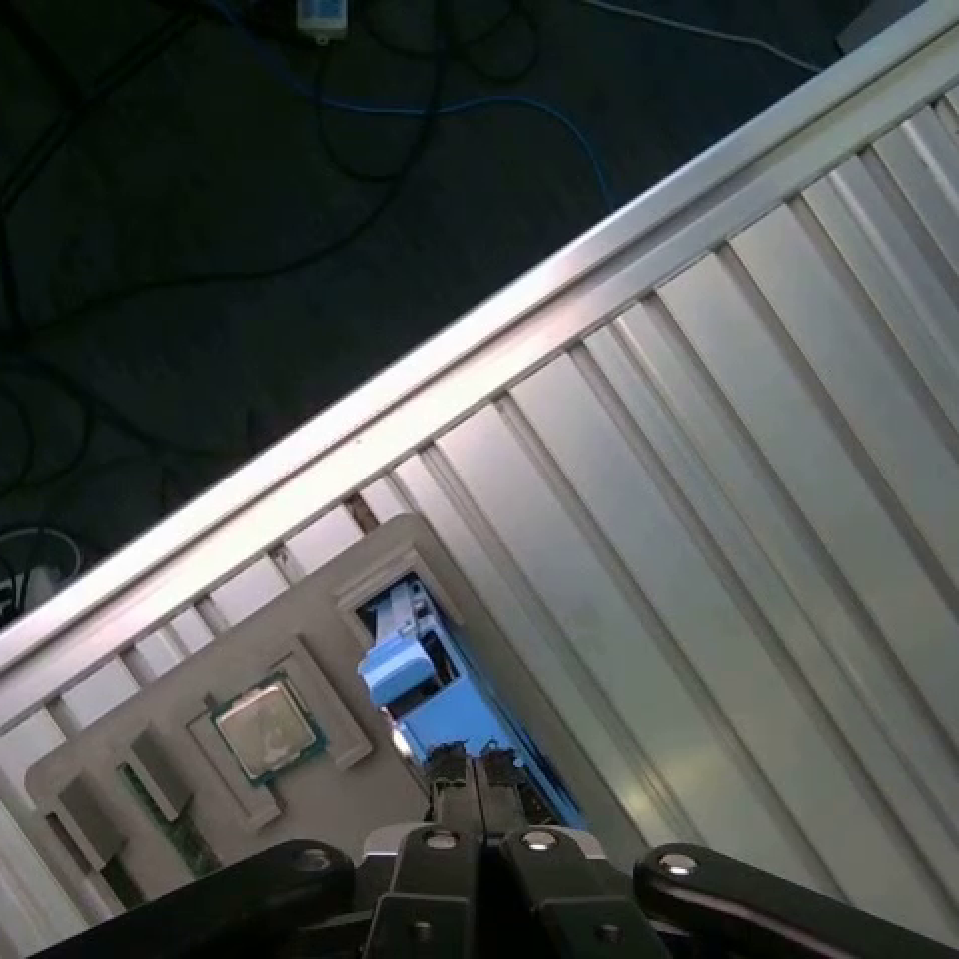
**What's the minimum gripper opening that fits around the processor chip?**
Approximately 3.4 cm.

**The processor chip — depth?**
Approximately 32.8 cm.

